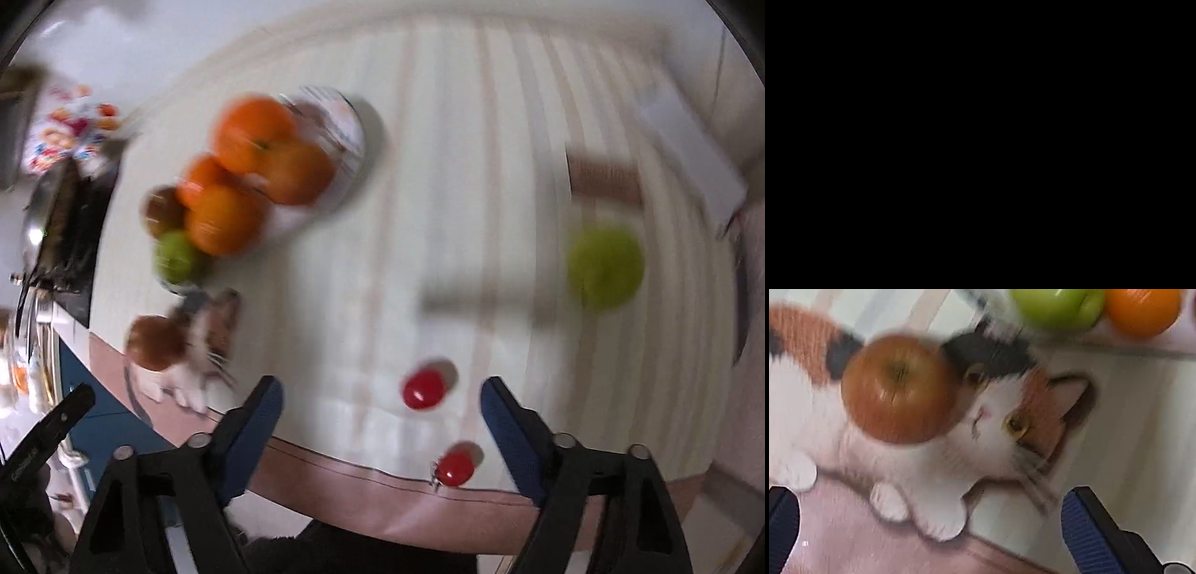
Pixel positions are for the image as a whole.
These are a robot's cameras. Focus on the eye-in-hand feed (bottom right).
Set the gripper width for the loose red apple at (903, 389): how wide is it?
5.9 centimetres
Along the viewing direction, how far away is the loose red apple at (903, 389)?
19.1 centimetres
